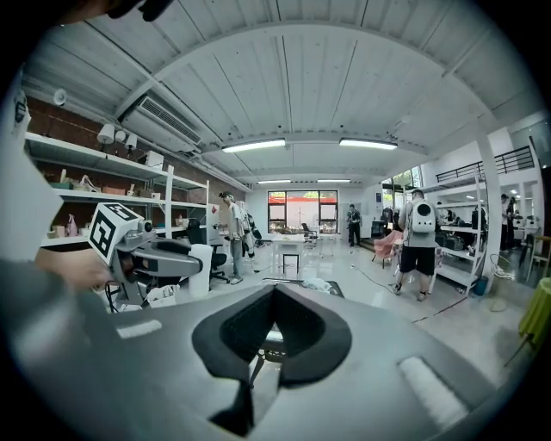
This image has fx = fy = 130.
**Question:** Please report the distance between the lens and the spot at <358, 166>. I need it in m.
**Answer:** 3.67

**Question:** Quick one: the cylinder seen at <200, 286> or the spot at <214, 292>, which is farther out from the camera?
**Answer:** spot at <214, 292>

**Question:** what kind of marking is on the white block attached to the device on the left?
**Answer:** It has a black and white square fiducial-style pattern.

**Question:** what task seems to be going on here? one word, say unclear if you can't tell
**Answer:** Unclear

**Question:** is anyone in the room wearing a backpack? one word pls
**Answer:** Yes

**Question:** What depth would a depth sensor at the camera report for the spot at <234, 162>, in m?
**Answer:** 3.61

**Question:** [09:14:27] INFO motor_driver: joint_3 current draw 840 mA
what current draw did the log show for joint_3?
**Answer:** The log shows joint_3 drawing 840 mA.

